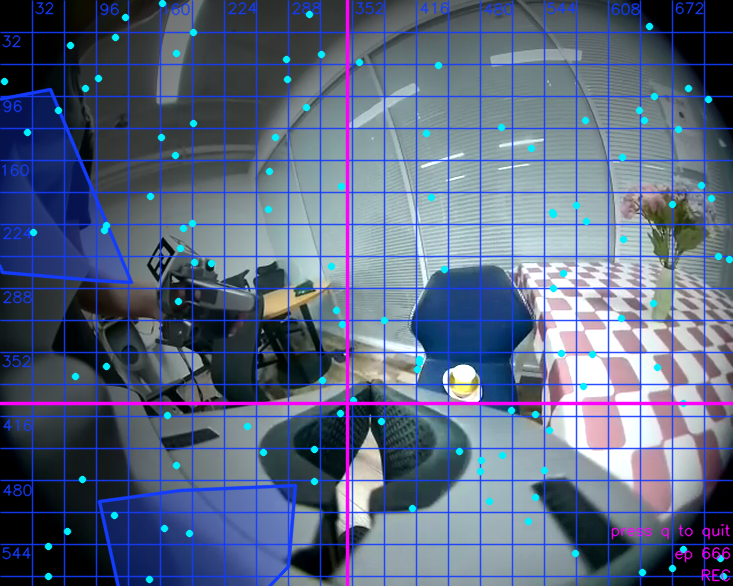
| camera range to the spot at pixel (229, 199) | 1.85 meters |
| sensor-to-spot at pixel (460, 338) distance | 0.67 meters |
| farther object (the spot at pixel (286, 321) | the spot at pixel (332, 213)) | the spot at pixel (286, 321) |
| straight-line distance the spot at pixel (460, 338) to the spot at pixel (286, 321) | 2.45 meters |
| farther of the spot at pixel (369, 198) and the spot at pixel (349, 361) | the spot at pixel (349, 361) |
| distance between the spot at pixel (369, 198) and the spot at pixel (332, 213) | 0.41 meters |
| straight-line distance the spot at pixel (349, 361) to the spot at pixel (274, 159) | 2.47 meters |
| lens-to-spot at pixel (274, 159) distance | 1.62 meters |
